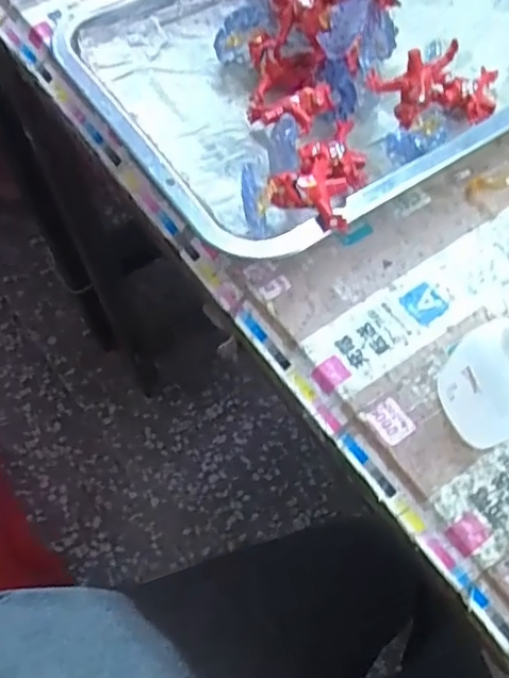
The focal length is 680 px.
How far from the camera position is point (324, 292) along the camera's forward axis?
0.34m

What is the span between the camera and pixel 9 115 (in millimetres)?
1109

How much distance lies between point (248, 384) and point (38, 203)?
0.53 metres

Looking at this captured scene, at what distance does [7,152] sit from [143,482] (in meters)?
0.62

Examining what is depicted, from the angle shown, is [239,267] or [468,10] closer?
[239,267]

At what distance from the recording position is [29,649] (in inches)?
16.41

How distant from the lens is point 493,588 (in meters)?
0.27

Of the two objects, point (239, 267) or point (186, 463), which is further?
point (186, 463)

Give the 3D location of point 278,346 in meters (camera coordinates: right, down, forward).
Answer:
(0.012, 0.004, 0.334)

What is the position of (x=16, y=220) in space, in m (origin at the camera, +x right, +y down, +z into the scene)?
(-0.439, -0.216, 1.303)

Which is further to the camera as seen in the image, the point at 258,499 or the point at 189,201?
the point at 258,499

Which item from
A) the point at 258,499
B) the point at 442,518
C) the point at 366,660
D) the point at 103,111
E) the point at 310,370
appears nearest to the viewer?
the point at 442,518

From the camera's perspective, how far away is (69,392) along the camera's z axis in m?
1.10

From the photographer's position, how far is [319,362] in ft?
1.07

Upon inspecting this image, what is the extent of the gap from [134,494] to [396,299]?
2.510 feet

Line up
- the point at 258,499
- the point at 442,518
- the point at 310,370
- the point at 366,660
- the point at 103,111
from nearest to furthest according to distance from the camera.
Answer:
the point at 442,518, the point at 310,370, the point at 103,111, the point at 366,660, the point at 258,499

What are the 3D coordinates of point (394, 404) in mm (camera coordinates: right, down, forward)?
(65, 31, 311)

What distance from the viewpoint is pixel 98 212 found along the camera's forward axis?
1226mm

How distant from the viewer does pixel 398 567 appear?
53.3cm

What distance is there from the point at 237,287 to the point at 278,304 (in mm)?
24

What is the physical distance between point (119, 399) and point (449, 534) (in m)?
0.87

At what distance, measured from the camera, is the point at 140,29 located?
42.6 cm

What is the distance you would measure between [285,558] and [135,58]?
1.240 ft
